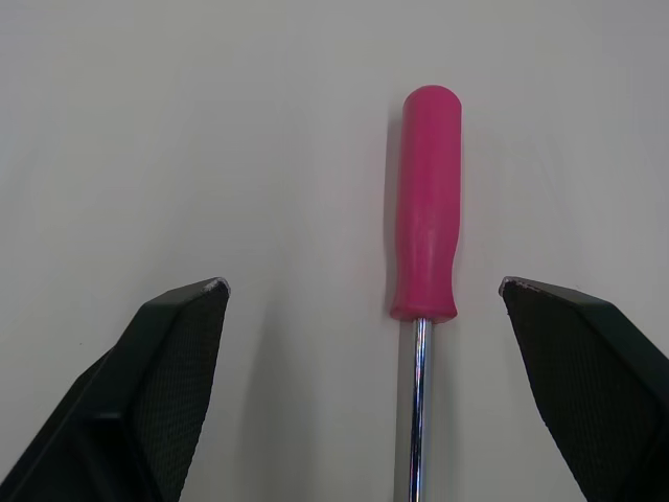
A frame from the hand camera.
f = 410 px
the spot at pixel (257, 279) depth value: 12.7 centimetres
the spot at pixel (442, 379) depth value: 12.2 centimetres
the spot at pixel (462, 159) depth value: 15.2 centimetres
the pink-handled screwdriver at (429, 200) depth value: 13.1 centimetres
